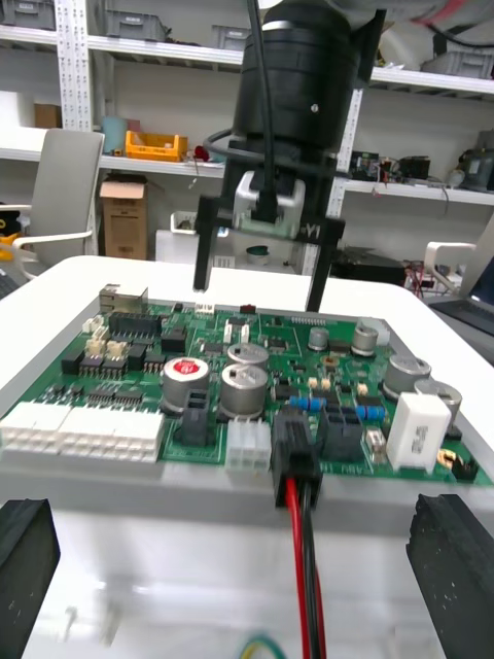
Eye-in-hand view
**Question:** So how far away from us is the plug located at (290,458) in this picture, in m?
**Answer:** That's 0.12 metres.

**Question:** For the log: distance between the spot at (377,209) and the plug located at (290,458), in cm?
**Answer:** ~308 centimetres

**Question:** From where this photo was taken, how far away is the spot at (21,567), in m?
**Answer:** About 0.08 metres from the camera.

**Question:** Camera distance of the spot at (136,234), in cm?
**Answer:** Approximately 258 centimetres.

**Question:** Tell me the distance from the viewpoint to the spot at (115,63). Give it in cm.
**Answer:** About 254 centimetres from the camera.

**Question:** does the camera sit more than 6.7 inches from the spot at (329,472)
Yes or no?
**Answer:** No.

